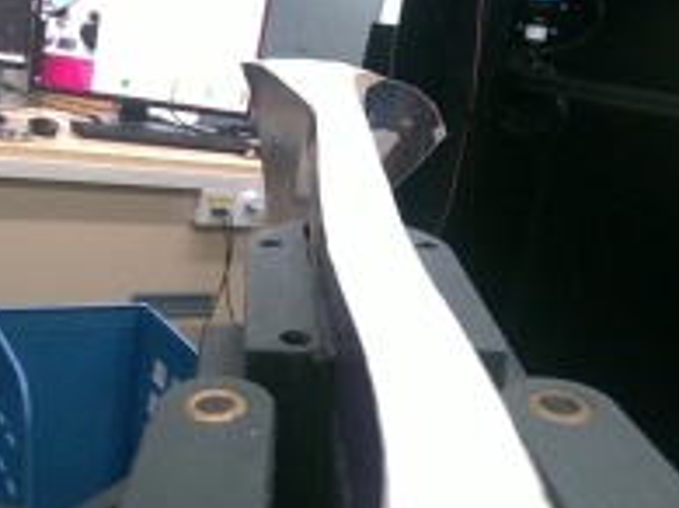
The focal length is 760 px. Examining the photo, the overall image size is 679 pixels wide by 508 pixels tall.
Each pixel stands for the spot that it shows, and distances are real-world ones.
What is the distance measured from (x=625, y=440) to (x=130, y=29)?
199.0 centimetres

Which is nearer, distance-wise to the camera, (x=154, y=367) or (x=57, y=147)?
(x=154, y=367)

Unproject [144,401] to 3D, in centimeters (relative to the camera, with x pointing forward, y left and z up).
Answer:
(38.8, 10.2, -7.7)

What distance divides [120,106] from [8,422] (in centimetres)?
183.1

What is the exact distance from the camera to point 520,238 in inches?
72.30

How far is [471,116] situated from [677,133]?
41.1cm

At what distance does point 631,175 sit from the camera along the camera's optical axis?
155.8 cm

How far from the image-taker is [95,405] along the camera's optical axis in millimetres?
387

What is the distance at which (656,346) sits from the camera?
4.958ft

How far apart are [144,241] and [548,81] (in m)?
0.954

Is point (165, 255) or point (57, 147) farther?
point (165, 255)

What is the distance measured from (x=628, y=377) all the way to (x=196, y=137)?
116.5 cm

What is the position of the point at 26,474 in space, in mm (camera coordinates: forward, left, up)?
(278, 119, -84)

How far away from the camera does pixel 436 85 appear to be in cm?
166.1

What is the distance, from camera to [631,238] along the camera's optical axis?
1.563 metres

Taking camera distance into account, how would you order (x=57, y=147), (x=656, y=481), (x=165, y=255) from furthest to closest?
(x=165, y=255) → (x=57, y=147) → (x=656, y=481)

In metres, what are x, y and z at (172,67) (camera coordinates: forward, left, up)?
(1.972, 0.448, 0.496)

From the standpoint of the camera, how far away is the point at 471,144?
5.590 feet

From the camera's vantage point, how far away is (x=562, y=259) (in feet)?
5.679

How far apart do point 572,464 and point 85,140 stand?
174.1 centimetres

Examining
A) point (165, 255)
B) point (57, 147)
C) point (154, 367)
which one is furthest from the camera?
point (165, 255)

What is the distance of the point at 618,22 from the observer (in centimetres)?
159.7
